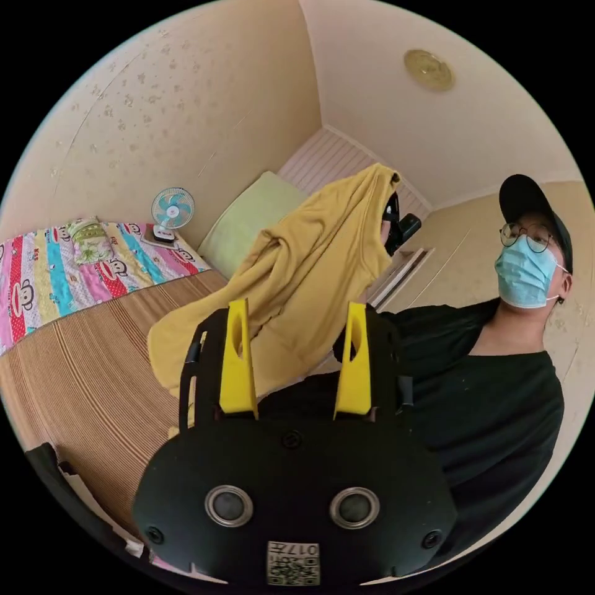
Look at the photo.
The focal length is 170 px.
> Work out whether the point at (228, 185) or the point at (176, 402) is the more distant one.
point at (228, 185)
> The point at (274, 178) and the point at (215, 179): which one is nearer to the camera?
point at (215, 179)
> I need to know: is the point at (198, 219) over 5 metres from the camera? Yes or no?
No
> Estimate depth: the point at (253, 226). Answer in metres. Just the number.
2.50
> Not the pixel distance, the real one: how far is the point at (274, 178) from the point at (176, 402)? Answer in metres. Just the number.
3.04
> Using depth, how far is the point at (198, 219) from the point at (228, 185)? Answer in metres. Just the number.
0.65
> Range to the point at (301, 180)? Answer in metres. Just the number.
2.65
